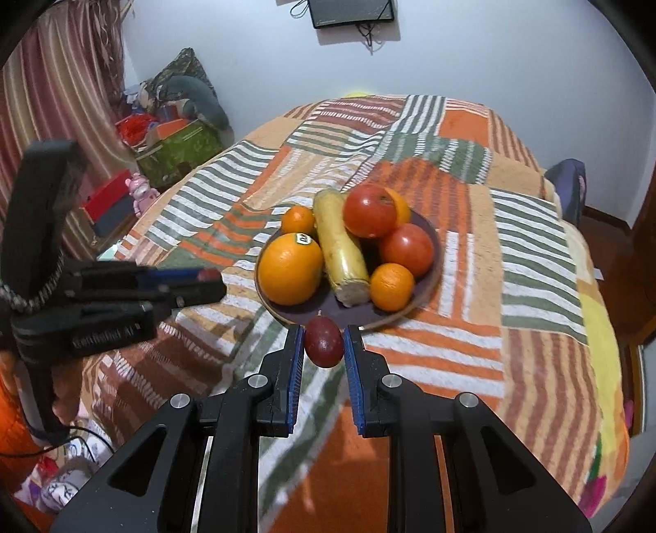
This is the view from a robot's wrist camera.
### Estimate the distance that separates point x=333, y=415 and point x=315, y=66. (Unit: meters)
1.472 m.

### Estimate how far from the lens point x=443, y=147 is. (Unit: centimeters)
37.7 cm.

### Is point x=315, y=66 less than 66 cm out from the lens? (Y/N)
N.

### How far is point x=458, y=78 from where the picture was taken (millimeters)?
830 mm.

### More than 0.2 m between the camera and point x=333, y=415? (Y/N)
N.

